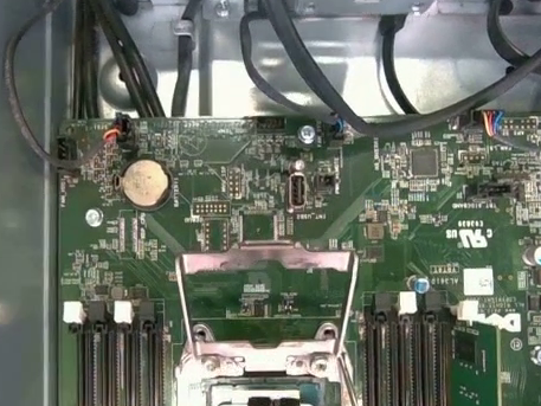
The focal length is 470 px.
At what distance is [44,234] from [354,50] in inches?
6.50

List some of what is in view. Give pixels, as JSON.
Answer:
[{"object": "cover", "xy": [265, 262]}]

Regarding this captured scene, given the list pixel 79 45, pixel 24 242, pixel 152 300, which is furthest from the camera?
pixel 79 45

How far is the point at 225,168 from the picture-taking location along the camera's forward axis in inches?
8.20

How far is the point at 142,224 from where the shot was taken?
8.02 inches

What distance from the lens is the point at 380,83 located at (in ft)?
0.752

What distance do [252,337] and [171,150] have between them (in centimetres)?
8.9

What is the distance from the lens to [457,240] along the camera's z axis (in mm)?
210

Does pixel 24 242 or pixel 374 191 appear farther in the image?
pixel 374 191

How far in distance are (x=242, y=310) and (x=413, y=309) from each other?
0.233ft

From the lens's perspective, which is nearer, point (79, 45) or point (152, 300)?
point (152, 300)

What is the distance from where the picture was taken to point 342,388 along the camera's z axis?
197mm

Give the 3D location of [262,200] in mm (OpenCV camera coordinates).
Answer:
(-4, -1, 208)

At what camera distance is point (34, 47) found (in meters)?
0.190

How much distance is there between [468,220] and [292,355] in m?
0.097

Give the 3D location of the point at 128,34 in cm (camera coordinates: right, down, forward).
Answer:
(-6.6, -7.8, 22.1)

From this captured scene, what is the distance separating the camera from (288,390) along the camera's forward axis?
7.58 inches

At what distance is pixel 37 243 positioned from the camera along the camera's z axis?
0.188 m
